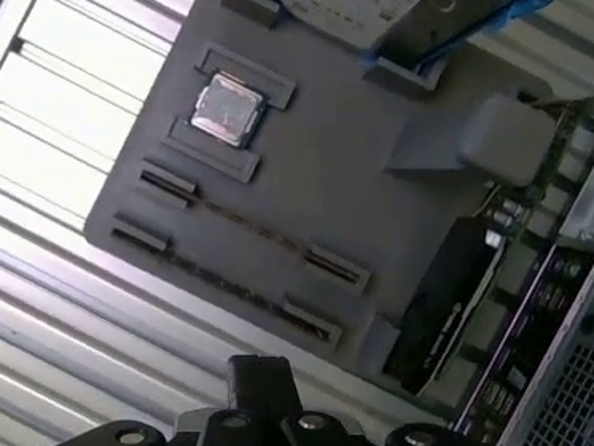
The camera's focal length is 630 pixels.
line length the ram at [249, 226] to the square silver chip at [226, 110] ... 0.069 meters.
Distance (the point at [117, 440], the grey holder at [373, 217]) ... 0.290 meters.
the square silver chip at [226, 110] distance from lens ... 0.353 meters.
estimated depth of the point at [309, 303] ... 0.379 meters.
